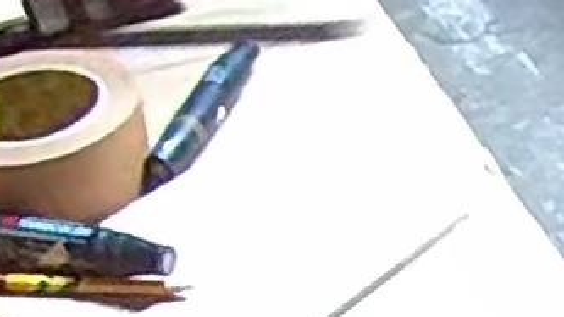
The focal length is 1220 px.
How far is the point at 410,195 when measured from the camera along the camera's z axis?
644 mm

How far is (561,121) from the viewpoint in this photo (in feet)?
6.704

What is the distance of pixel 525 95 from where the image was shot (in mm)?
2127

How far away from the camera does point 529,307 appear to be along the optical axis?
529 millimetres

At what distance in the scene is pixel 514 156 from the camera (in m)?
1.963

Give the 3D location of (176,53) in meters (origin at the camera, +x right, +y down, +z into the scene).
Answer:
(-0.067, -0.067, 0.779)

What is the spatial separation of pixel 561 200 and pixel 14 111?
1.313 metres

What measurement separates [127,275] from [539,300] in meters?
0.188

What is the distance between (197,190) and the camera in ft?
2.137

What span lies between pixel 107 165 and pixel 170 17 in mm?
226

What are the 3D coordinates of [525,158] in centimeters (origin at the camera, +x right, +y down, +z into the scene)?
(39.4, 0.0, 196.1)

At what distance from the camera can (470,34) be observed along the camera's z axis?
2.357 m

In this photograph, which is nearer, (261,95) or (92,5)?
(261,95)

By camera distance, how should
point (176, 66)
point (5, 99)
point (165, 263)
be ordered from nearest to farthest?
point (165, 263)
point (5, 99)
point (176, 66)

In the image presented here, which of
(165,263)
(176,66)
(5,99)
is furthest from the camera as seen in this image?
(176,66)

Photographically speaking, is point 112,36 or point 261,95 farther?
point 112,36

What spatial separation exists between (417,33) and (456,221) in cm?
183.4

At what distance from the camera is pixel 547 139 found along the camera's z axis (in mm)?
2000

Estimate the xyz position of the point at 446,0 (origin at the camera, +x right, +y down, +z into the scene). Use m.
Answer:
(0.335, -0.321, 2.486)

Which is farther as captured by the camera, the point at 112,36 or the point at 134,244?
the point at 112,36

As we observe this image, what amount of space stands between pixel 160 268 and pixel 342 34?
0.894 feet

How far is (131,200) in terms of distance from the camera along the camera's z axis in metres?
0.626

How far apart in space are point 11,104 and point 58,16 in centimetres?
14.5
